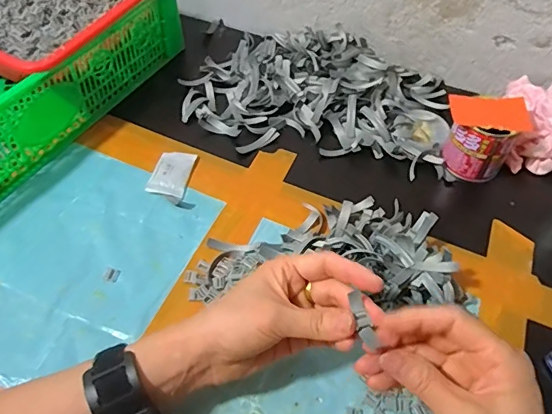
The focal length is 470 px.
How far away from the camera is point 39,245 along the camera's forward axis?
455 mm

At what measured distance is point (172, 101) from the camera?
591 mm

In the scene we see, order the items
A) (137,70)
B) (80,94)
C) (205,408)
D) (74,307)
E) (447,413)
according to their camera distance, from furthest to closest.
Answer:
1. (137,70)
2. (80,94)
3. (74,307)
4. (205,408)
5. (447,413)

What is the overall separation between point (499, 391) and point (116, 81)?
20.75 inches

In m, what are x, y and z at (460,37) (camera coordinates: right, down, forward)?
(0.231, -0.213, 0.590)

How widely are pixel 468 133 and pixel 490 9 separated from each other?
177mm

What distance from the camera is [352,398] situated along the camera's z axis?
37.4cm

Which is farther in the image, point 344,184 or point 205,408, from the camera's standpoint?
point 344,184

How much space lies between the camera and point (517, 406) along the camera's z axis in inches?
10.26

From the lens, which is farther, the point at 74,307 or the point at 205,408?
the point at 74,307

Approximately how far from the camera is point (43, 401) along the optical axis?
12.19 inches

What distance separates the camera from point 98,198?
1.612 ft

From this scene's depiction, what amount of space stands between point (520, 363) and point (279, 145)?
0.35 m

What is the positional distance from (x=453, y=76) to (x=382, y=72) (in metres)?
0.11

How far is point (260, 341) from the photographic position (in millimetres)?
316

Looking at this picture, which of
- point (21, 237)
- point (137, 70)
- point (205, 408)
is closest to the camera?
point (205, 408)

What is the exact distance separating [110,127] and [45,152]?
3.12 inches

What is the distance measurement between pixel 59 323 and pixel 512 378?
1.150 feet

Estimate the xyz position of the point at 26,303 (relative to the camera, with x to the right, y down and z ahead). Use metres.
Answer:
(-0.222, 0.086, 0.416)

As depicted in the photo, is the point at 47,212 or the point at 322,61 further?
the point at 322,61

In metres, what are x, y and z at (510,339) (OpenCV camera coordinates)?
(0.206, 0.116, 0.411)

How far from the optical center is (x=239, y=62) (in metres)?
0.62

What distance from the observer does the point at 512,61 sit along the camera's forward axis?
585mm
